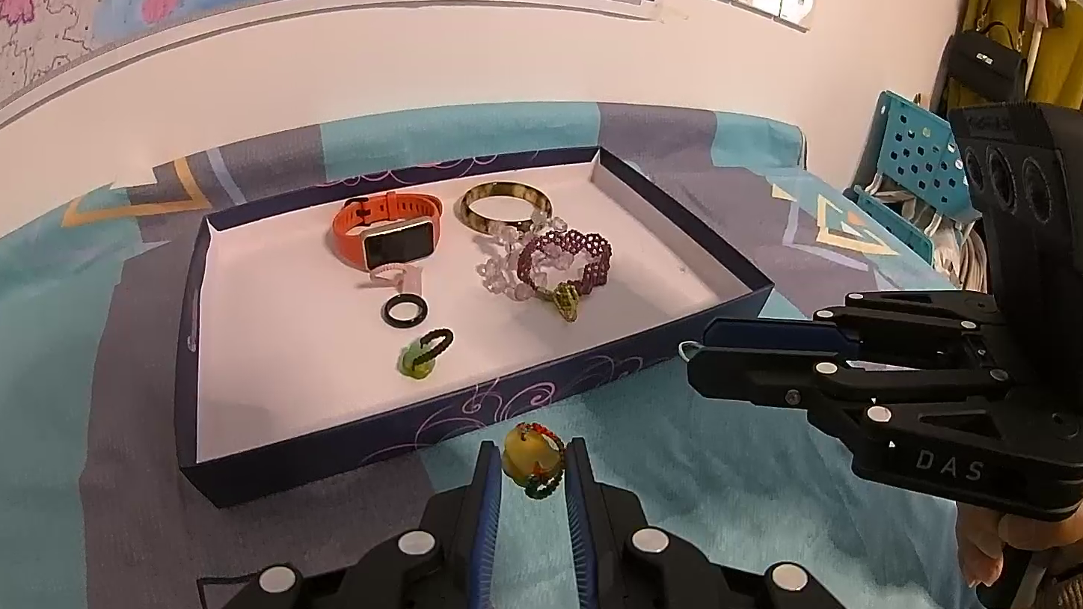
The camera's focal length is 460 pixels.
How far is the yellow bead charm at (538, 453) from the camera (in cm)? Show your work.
True span ~ 1.7 cm
Edge pixels: (513, 480), (556, 436)
Apparent span = sqrt((556 - 513)**2 + (480 - 436)**2) = 62 px
Depth = focal length * true span / apparent span = 460 * 1.7 / 62 = 12.6 cm
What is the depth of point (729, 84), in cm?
45.6
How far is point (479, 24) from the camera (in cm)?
31.2
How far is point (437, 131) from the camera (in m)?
0.343
